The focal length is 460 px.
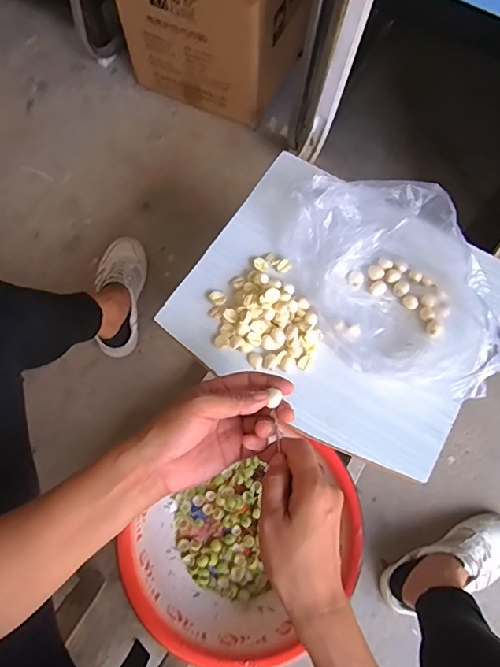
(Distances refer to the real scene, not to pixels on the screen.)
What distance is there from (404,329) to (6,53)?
1194 millimetres

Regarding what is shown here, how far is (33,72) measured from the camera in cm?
111.7

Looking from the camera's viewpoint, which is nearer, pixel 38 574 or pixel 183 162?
pixel 38 574

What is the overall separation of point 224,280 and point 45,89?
0.897 metres

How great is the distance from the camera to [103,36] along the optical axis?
109.3cm

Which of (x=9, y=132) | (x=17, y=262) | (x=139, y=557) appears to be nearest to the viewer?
(x=139, y=557)

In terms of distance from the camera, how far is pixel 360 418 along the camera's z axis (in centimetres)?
47.7

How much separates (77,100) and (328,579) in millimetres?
1158

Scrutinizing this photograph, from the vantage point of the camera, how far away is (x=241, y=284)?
515mm

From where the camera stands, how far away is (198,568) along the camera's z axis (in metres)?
0.726

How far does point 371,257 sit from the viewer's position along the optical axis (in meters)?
0.531

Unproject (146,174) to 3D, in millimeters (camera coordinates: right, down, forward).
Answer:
(-225, -348, 1011)

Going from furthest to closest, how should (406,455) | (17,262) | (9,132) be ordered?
(9,132), (17,262), (406,455)

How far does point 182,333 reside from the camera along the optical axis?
1.674 feet

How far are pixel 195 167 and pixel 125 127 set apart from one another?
20.0 centimetres

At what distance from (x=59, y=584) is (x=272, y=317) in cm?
30.5

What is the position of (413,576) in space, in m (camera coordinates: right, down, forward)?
(0.240, 0.356, 0.667)

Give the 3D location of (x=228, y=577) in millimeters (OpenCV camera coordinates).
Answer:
(-33, 385, 723)

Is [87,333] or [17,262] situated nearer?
[87,333]

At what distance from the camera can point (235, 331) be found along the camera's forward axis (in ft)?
1.619

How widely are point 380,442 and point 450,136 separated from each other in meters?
0.701

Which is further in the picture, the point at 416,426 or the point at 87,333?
the point at 87,333

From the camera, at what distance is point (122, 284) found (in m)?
0.816
